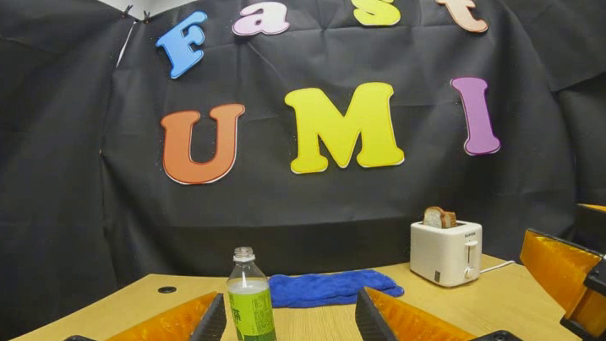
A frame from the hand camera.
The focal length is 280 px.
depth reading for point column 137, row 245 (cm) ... 75
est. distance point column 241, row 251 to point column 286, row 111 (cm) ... 58
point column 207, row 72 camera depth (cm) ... 88
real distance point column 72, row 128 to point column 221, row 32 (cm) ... 71
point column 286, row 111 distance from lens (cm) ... 81
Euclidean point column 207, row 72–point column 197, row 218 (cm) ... 59
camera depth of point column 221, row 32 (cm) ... 92
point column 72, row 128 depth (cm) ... 69
